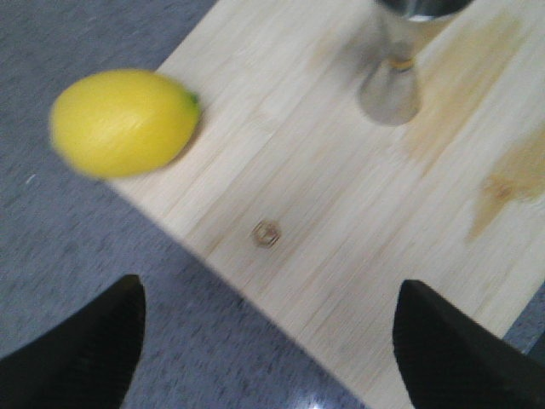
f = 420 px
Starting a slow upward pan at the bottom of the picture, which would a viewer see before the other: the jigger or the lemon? the lemon
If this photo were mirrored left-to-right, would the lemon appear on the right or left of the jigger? right
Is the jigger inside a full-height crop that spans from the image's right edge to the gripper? yes
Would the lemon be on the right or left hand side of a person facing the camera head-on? right
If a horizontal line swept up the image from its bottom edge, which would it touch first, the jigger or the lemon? the lemon
